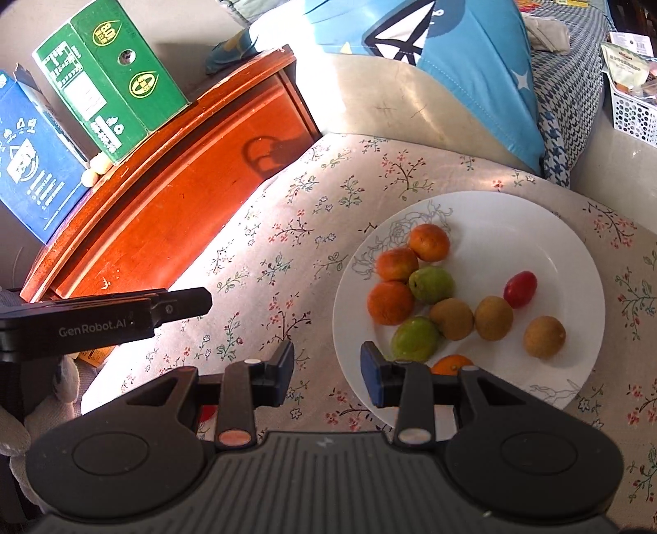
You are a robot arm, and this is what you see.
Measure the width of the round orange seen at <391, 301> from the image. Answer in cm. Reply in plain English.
About 3.3 cm across.
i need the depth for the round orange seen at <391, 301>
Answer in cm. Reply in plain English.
About 20.6 cm from the camera.
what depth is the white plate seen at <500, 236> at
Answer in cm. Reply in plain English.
I'd estimate 21.6 cm.
